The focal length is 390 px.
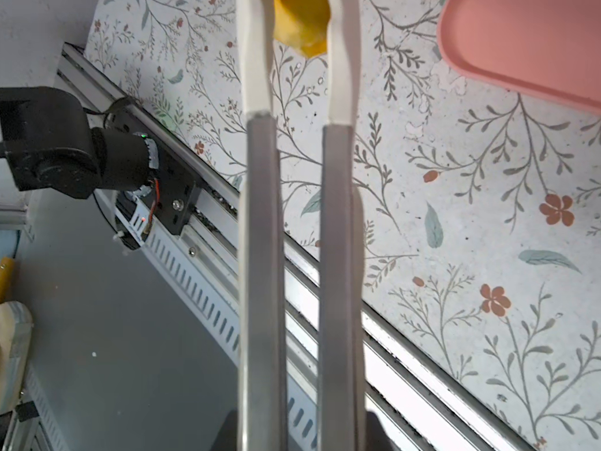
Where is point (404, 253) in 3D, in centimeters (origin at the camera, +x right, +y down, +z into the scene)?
(7.6, 1.9, 28.2)

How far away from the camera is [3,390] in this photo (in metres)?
0.641

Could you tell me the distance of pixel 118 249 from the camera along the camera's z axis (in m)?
0.508

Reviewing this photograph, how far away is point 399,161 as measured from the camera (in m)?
0.285

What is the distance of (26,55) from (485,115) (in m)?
0.668

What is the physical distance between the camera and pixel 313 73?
33.1cm

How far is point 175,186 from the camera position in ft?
1.388

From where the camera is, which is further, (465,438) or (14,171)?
(14,171)

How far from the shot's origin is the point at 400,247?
28.3 cm

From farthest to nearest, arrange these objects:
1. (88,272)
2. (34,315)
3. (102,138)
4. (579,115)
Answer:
(34,315) → (88,272) → (102,138) → (579,115)

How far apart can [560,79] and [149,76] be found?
433mm

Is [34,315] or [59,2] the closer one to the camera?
[59,2]

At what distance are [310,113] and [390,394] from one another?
0.718 ft

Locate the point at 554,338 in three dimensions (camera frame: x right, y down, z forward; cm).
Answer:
(14.9, 6.1, 22.7)

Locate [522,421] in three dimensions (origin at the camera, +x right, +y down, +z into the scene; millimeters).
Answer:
(134, 111, 237)

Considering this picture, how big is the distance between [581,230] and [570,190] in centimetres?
2.2

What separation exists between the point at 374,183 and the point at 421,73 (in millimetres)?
81

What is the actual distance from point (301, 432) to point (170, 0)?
0.497m

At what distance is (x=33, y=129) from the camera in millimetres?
337

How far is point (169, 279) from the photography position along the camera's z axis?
441mm

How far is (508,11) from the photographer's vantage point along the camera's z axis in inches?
9.40

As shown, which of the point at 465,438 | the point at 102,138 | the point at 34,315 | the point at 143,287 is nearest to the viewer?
the point at 465,438

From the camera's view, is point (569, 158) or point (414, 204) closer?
point (569, 158)
